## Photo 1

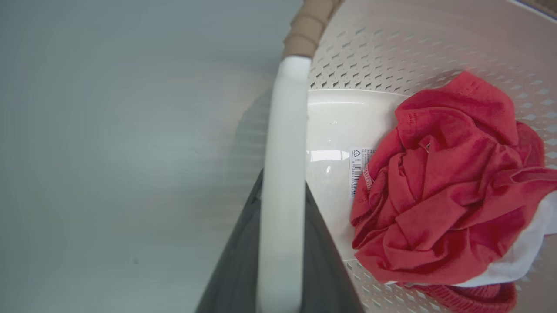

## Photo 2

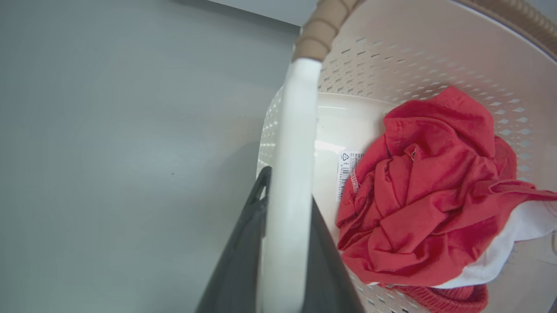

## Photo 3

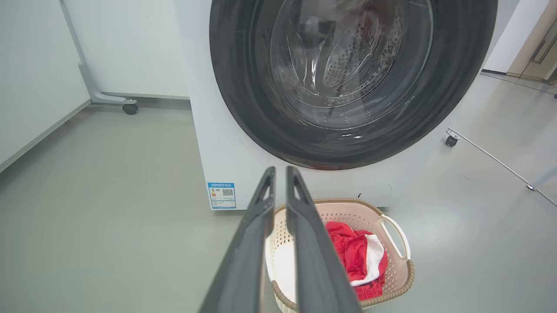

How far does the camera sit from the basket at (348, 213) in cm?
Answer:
Depth: 52.5 cm.
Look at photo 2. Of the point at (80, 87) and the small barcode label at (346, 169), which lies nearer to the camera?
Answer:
That would be the small barcode label at (346, 169).
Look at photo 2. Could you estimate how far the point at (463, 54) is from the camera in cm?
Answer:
15.1 cm.
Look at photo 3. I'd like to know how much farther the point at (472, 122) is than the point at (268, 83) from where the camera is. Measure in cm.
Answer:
Just about 99.7 cm.
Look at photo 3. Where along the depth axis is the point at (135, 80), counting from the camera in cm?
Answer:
Around 100.9 cm.
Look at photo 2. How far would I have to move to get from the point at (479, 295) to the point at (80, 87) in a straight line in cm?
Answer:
approx 51.7 cm
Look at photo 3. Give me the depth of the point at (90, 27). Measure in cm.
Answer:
Looks like 84.9 cm.
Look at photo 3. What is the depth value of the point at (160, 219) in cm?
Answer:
Maybe 59.9 cm.
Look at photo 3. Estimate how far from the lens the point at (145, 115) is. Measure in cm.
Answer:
Estimated at 105.3 cm.
